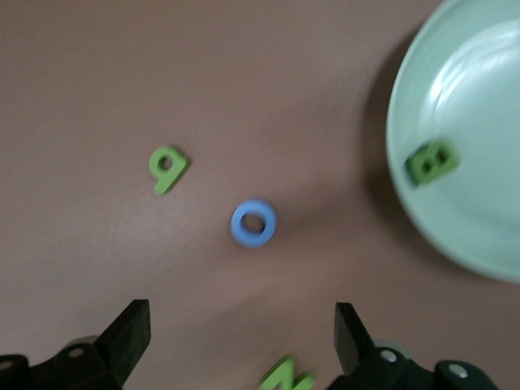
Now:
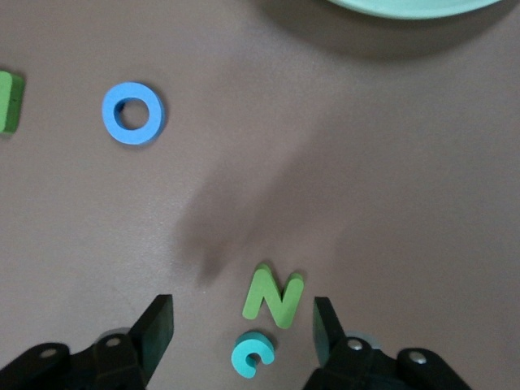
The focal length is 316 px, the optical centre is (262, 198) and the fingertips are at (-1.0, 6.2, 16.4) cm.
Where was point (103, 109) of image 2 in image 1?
[234, 214]
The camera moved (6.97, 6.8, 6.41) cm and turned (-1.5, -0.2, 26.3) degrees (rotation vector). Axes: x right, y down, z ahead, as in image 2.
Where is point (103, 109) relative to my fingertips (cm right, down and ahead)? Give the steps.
Same point in image 1: (234, 214)
Lens distortion: small
Corrected for the turn = (234, 214) rotated by (1.5, 0.2, -26.3) degrees = (243, 216)
Disparity in x = 243 − 103 = 140 px
Pixels from centre = 243 − 262 = -19 px
Depth = (focal length × move right − pixels from centre × move ahead) / disparity = (316 × 6.97 − (-19) × 6.41) / 140 = (2202.52 − (-121.79)) / 140 = 2324.31 / 140 = 16.6 cm
Right of the camera = (x − centre x) × depth / focal length = (103 − 262) × 16.6 / 316 = -8.4 cm
Down from the camera = (y − centre y) × depth / focal length = (109 − 198) × 16.6 / 316 = -4.7 cm
From the fingertips = (right, down, depth) − fingertips = (-8.4, -4.7, 16.6) − (-1.0, 6.2, 16.4) = (-7.4, -10.9, 0.2) cm
Between the fingers? no
